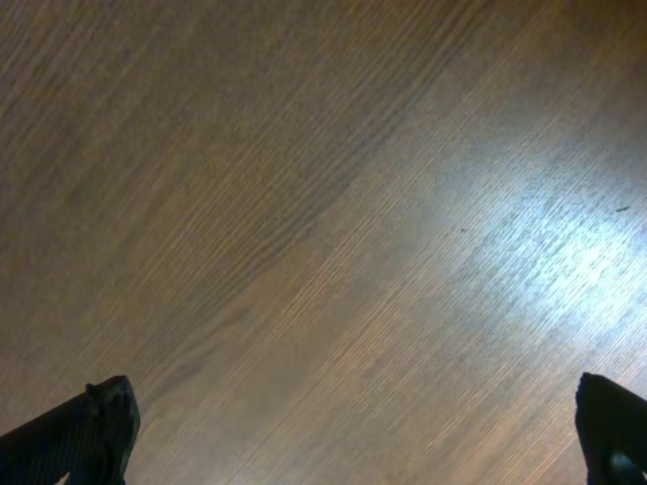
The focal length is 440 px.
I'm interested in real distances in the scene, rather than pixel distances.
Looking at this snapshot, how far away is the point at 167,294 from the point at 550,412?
309mm

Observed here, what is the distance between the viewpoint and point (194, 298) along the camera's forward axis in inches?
11.80

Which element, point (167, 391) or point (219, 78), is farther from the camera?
point (167, 391)

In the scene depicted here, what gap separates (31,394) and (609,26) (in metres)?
0.462

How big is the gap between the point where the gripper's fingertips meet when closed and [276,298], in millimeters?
212

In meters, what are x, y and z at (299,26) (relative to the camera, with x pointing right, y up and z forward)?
(-0.014, 0.131, 0.265)

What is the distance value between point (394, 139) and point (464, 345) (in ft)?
0.530

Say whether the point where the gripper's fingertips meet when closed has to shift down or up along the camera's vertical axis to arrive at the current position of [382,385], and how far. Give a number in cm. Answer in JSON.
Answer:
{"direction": "down", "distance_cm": 7.3}

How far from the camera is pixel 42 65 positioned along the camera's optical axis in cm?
26.1

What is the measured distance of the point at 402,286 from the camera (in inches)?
12.15

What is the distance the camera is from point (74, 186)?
0.278 m

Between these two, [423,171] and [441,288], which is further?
[441,288]

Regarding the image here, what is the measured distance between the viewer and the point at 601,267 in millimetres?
317

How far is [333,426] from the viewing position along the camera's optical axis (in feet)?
1.086

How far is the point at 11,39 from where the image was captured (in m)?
0.257

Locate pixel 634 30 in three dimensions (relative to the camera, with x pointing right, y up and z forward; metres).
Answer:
(0.208, 0.142, 0.279)

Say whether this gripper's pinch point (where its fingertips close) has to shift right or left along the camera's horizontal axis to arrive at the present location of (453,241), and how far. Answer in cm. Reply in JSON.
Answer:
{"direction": "right", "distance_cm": 8.7}

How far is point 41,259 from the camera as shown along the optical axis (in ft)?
0.940

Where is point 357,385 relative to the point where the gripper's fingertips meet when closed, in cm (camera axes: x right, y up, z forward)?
(2.1, -7.2, 23.0)

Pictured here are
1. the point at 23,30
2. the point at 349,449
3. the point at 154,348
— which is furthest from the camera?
the point at 349,449

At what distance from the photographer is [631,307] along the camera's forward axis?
1.073 feet

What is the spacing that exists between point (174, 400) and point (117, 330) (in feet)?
0.211

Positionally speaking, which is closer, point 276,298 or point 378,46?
point 378,46

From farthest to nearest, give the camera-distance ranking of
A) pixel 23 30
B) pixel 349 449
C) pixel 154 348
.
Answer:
1. pixel 349 449
2. pixel 154 348
3. pixel 23 30

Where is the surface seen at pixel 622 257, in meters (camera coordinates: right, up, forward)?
(0.226, -0.012, 0.317)

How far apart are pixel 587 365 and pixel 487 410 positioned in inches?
3.45

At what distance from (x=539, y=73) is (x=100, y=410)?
1.005 ft
